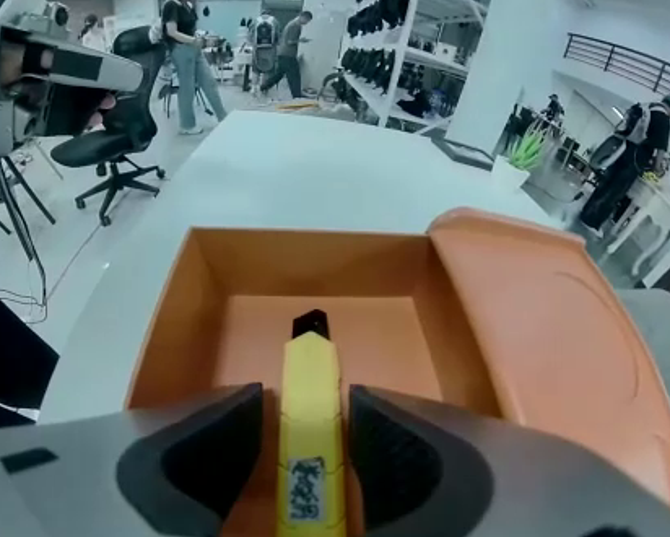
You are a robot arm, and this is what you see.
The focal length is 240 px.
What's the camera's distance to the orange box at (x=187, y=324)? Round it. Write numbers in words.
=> Ten centimetres
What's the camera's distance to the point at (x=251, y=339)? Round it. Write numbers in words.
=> Thirteen centimetres
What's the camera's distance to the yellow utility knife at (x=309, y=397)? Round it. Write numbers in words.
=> Ten centimetres
